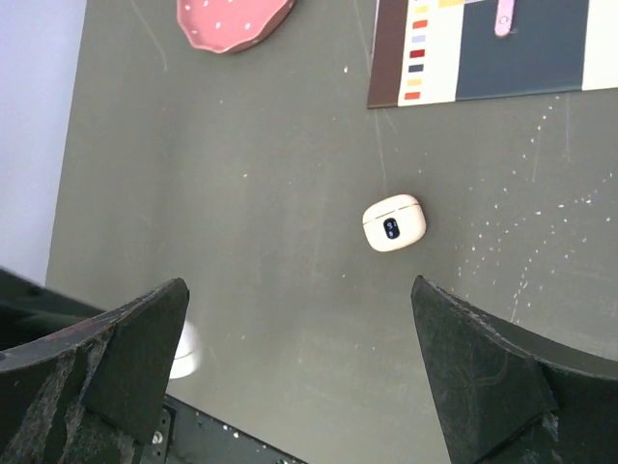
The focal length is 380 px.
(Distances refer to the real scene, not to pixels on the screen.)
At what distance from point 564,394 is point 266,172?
1.274 ft

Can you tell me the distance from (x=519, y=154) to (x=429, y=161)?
72 millimetres

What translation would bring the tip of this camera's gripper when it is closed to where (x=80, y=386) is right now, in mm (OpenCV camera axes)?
(-44, 12, -70)

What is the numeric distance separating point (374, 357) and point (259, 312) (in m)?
0.137

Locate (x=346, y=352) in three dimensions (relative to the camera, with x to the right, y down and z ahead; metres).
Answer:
(0.036, 0.113, 0.365)

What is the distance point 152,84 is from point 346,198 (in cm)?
35.8

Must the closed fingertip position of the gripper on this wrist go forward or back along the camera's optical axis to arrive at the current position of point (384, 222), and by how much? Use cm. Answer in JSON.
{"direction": "forward", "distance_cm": 18.3}

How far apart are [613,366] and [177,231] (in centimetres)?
48.0

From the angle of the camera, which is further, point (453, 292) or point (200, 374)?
point (200, 374)

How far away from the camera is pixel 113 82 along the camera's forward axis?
58.7 cm

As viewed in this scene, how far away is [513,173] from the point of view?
1.004ft

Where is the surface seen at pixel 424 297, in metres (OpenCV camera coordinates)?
(0.042, 0.022, 0.136)

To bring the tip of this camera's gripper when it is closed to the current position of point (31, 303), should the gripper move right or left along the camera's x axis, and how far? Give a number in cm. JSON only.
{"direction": "left", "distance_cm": 15.2}

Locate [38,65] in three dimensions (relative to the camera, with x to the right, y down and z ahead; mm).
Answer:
(-458, -287, 633)

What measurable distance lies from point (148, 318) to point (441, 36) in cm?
35.1

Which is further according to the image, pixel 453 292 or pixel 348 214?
pixel 348 214

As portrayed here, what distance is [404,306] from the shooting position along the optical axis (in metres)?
0.341

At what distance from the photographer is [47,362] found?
70 millimetres

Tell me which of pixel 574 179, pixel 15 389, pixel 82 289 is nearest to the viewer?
pixel 15 389

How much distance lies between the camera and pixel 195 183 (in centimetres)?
48.2

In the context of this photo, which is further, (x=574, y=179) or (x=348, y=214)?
(x=348, y=214)

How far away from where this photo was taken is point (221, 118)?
0.468 meters

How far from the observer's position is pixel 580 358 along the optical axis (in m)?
0.077

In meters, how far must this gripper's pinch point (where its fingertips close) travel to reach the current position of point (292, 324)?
0.259

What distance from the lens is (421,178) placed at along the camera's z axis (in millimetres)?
342

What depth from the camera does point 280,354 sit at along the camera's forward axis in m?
0.401

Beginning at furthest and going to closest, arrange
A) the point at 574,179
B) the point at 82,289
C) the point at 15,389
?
1. the point at 82,289
2. the point at 574,179
3. the point at 15,389
